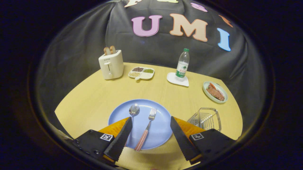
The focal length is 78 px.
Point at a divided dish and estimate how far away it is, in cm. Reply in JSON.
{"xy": [142, 72], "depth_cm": 48.6}
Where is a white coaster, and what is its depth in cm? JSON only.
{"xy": [174, 81], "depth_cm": 44.4}
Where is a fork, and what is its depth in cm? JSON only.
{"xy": [147, 128], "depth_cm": 21.3}
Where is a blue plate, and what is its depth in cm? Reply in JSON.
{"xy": [163, 132], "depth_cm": 20.4}
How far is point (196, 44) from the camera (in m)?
0.46
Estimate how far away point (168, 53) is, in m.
0.58
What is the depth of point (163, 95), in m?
0.35
